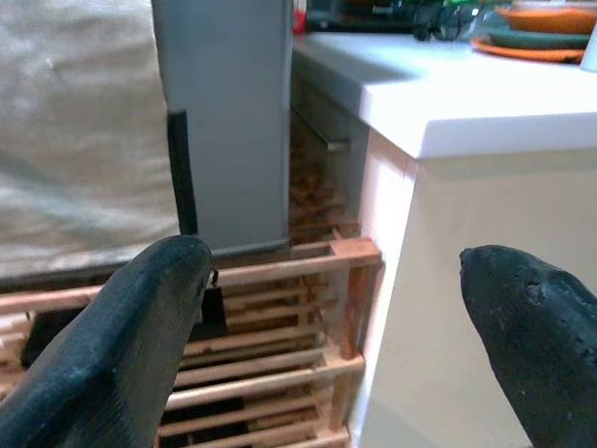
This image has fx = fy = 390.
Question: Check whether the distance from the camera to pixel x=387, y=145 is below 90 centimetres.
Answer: Yep

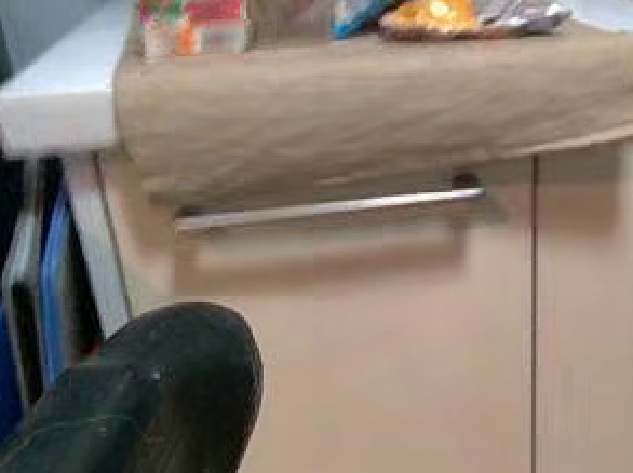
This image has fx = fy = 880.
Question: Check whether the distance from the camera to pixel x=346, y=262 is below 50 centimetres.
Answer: Nope

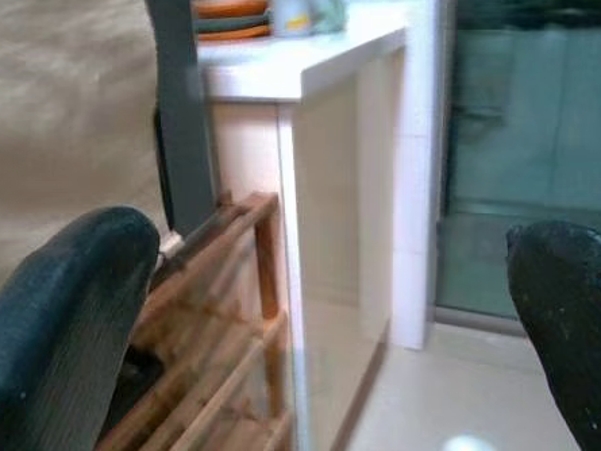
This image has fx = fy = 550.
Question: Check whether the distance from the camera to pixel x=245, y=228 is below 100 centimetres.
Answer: Yep

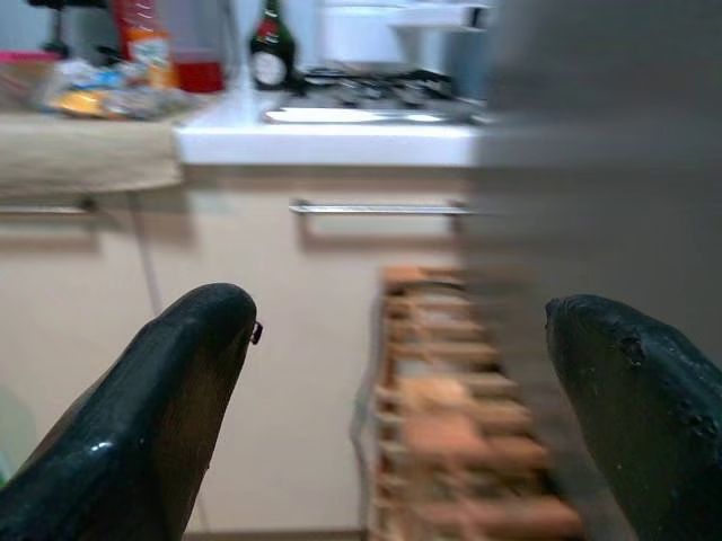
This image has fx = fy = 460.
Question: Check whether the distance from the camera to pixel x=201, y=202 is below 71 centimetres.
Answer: Yep

